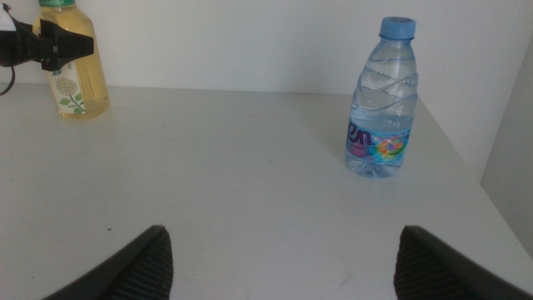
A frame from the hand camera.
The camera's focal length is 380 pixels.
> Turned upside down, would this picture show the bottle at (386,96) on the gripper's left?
yes
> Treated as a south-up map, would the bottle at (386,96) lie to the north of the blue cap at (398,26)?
yes
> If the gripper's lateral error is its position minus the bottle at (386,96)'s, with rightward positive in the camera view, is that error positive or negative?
negative
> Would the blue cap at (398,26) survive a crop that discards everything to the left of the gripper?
yes
